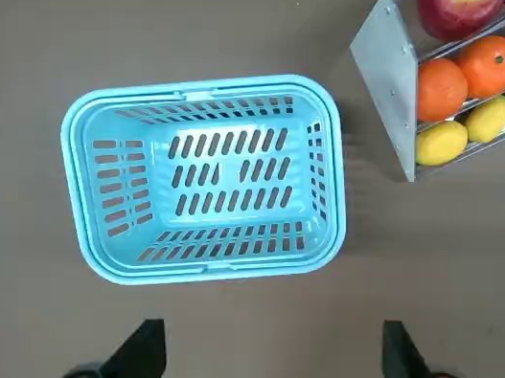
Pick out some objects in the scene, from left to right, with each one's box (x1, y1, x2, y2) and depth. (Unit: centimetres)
1. blue plastic basket: [61, 76, 346, 284], 61.3 cm
2. yellow lemon: [416, 121, 468, 166], 53.5 cm
3. orange fruit: [418, 58, 468, 122], 42.6 cm

